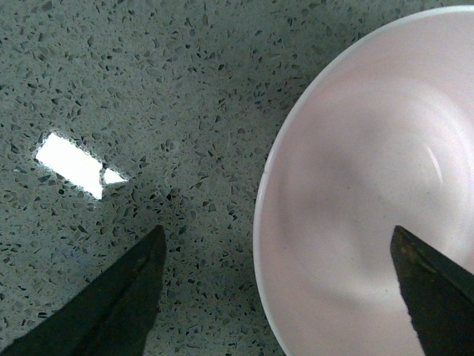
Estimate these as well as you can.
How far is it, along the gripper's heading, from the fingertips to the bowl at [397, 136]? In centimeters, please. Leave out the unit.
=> 4.2
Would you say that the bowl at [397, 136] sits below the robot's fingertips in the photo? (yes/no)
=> No
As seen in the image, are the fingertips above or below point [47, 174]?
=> Below
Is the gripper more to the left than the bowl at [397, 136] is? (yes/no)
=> Yes
